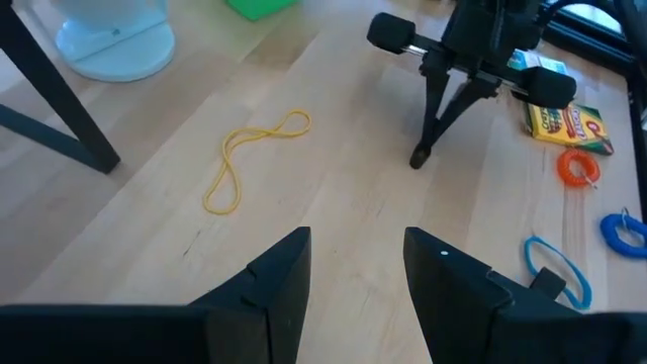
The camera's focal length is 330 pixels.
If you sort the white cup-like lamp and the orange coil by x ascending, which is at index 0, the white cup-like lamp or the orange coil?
the white cup-like lamp

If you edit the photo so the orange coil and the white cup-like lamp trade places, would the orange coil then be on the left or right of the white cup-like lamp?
left

